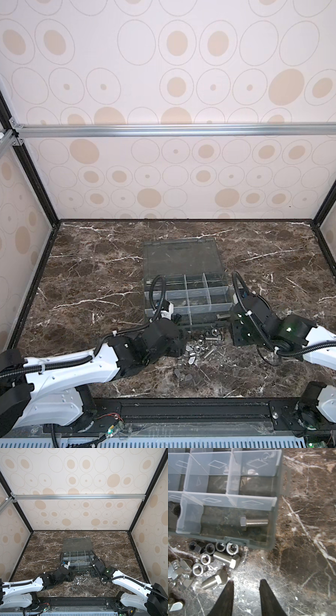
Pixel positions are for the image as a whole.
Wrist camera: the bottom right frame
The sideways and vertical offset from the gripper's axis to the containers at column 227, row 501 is 0.031 m to the left and 0.056 m up.
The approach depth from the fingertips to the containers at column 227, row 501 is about 0.105 m.
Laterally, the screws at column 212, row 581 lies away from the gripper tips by 0.061 m to the left.
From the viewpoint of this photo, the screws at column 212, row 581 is 0.174 m away.
